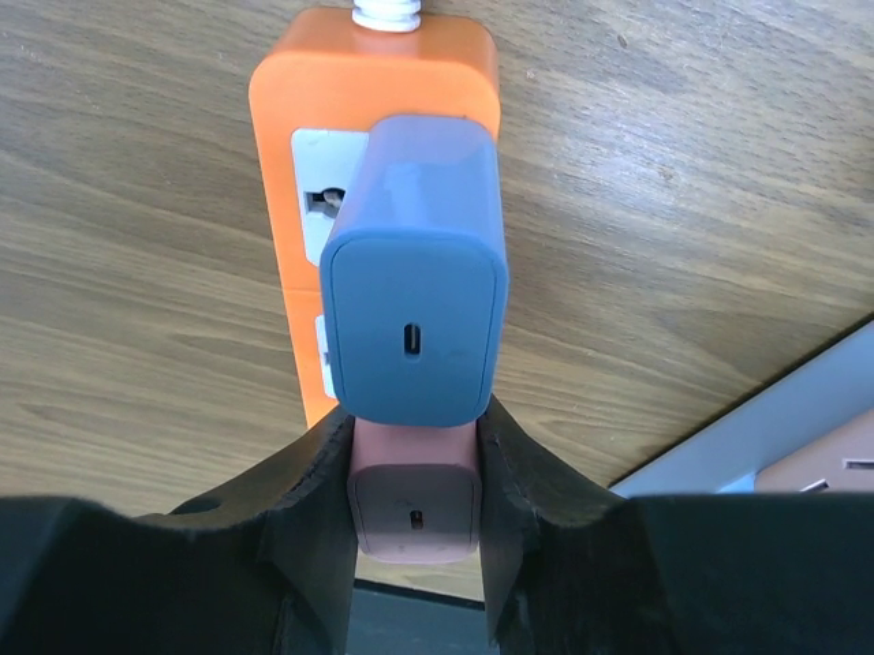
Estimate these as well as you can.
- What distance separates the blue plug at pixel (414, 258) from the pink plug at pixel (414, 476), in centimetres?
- 5.3 cm.
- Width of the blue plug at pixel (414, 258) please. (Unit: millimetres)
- 28 mm.
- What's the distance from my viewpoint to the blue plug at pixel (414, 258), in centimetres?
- 7.9 cm.
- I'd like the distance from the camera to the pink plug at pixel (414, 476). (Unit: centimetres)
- 11.3 cm.
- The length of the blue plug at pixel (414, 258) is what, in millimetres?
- 58 mm.
